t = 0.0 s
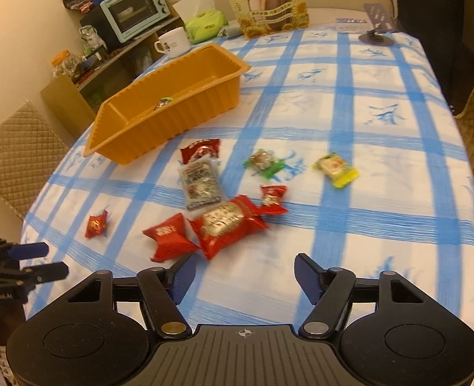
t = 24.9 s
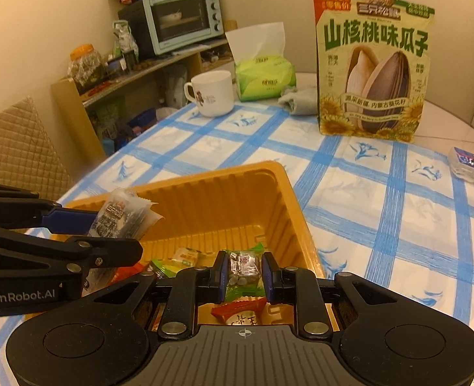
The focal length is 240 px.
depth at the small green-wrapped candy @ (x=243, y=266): 13.5 cm
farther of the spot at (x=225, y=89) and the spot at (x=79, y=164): The spot at (x=79, y=164)
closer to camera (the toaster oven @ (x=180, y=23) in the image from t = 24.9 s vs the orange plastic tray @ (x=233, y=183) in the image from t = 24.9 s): The orange plastic tray
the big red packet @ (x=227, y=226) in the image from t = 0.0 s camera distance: 20.4 cm
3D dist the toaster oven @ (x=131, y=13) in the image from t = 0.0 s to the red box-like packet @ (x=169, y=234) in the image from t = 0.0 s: 144.1 cm
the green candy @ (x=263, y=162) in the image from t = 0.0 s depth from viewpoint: 25.6 cm
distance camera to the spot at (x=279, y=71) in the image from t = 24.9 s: 48.9 cm
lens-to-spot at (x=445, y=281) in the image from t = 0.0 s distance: 13.6 cm
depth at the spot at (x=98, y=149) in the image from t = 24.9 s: 80.2 cm
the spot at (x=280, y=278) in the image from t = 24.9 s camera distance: 10.1 cm
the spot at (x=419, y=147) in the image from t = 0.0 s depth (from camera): 21.9 cm
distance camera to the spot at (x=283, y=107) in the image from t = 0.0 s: 32.9 cm
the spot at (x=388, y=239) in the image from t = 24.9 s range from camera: 23.1 cm
